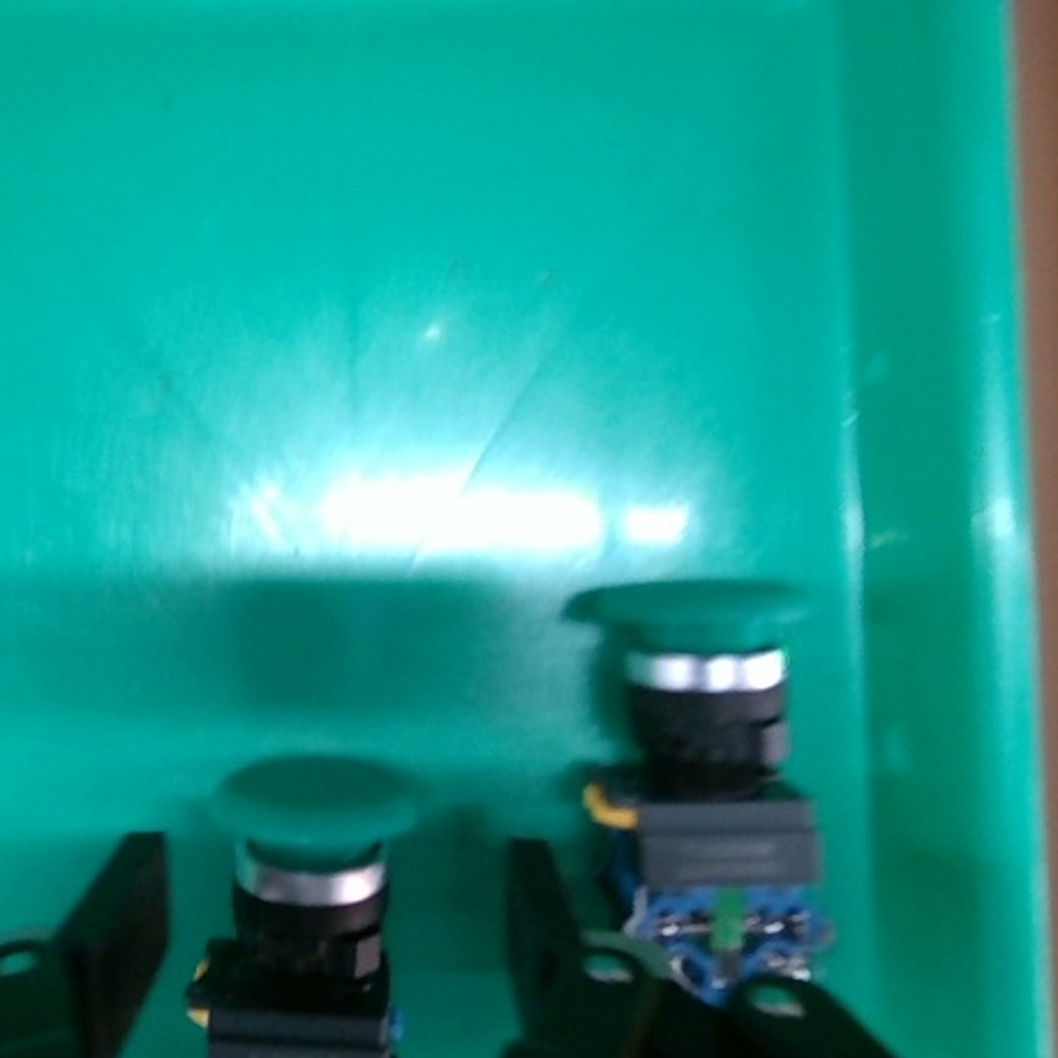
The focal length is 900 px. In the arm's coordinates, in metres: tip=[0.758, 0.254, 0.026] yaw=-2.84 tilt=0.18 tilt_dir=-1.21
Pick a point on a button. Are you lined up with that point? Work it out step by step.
Button: pixel (317, 816)
Going straight down, the gripper lands at: (342, 883)
Error right in the picture ≈ -0.005 m
Error up in the picture ≈ 0.012 m
Picture right, in the arm's axes = (cos(yaw), sin(yaw)) = (cos(-2.84), sin(-2.84)) = (-0.955, -0.297)
Picture up, in the arm's axes = (-sin(yaw), cos(yaw)) = (0.297, -0.955)
Move = error right × picture right + error up × picture up = -0.005 × (-0.955, -0.297) + 0.012 × (0.297, -0.955) = (0.008, -0.010) m
New position = tip + move = (0.758, 0.254) + (0.008, -0.010) = (0.766, 0.244) m
Distance to move = √(0.008² + (-0.010)²) = 0.013 m
Lined up (within 0.02 m)? 0.013 < 0.02, so yes
